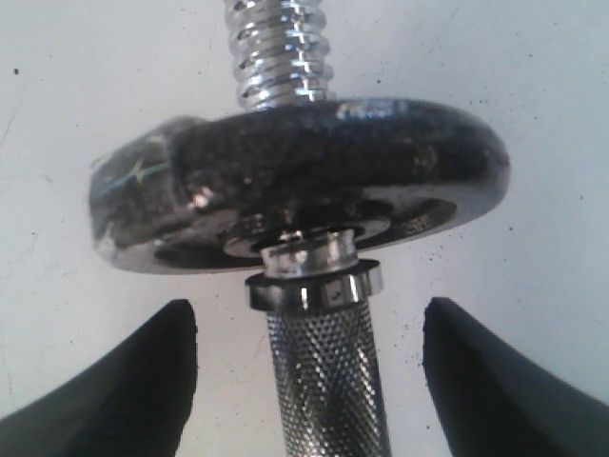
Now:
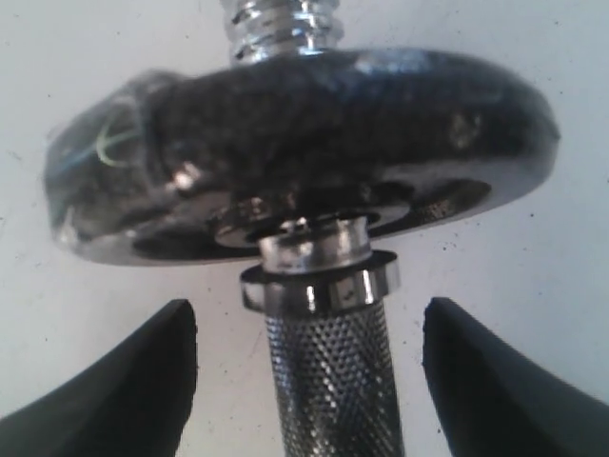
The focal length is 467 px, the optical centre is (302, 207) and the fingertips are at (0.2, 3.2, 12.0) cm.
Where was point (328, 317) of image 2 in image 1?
[319, 315]
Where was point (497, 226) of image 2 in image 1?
[478, 238]
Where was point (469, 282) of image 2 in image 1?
[454, 289]
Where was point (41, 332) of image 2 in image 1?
[67, 335]
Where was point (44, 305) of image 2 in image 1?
[70, 310]
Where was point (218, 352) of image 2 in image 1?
[224, 354]
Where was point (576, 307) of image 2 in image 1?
[553, 312]
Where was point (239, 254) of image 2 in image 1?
[244, 264]
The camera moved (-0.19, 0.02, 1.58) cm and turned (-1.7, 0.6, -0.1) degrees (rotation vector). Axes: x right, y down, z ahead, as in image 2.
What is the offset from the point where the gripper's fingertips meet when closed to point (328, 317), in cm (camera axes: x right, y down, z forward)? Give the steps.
In image 1: (319, 315)
Lens distortion: small
Corrected for the turn = (319, 315) rotated by (1.7, -0.6, 0.1) degrees = (314, 300)
Disparity in y = 300 - 317 = -17 px
Pixels from centre = 300 - 207 = 93 px
Depth = (focal length * move down - pixels from centre * move ahead) / disparity = (467 * 0.02 - 93 * 1.58) / (-17) = (9.34 - 146.94) / (-17) = -137.6 / (-17) = 8.1 cm
Right of the camera = (x - centre x) * depth / focal length = (328 - 302) * 8.1 / 467 = 0.5 cm
Down from the camera = (y - centre y) * depth / focal length = (317 - 207) * 8.1 / 467 = 1.9 cm
Offset = (right, down, depth) - fingertips = (0.5, 1.9, 8.1) - (0.2, 3.2, 12.0) = (0.3, -1.3, -3.9) cm
Between the fingers? no
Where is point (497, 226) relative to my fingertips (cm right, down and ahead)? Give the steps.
In image 1: (478, 238)
Lens distortion: small
Corrected for the turn = (478, 238) rotated by (1.7, -0.6, 0.1) degrees = (472, 224)
Disparity in x = 472 - 497 = -25 px
Pixels from centre = 472 - 302 = 170 px
Depth = (focal length * move right - pixels from centre * move ahead) / disparity = (467 * (-0.19) - 170 * 1.58) / (-25) = (-88.73 - 268.6) / (-25) = -357.33 / (-25) = 14.3 cm
Right of the camera = (x - centre x) * depth / focal length = (497 - 302) * 14.3 / 467 = 6.0 cm
Down from the camera = (y - centre y) * depth / focal length = (226 - 207) * 14.3 / 467 = 0.6 cm
Offset = (right, down, depth) - fingertips = (6.0, 0.6, 14.3) - (0.2, 3.2, 12.0) = (5.8, -2.6, 2.3) cm
Between the fingers? no
